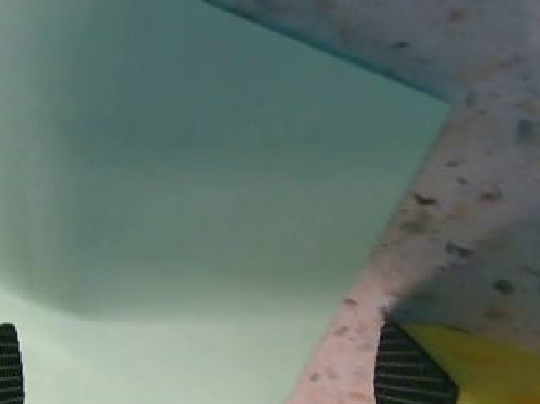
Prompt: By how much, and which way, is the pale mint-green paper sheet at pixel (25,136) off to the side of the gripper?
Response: Close to 1.0 inches to the left.

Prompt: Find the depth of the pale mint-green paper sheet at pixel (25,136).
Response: Roughly 3.8 inches from the viewpoint.

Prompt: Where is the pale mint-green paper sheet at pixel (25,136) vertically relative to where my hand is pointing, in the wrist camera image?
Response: Go 1.0 inches up.

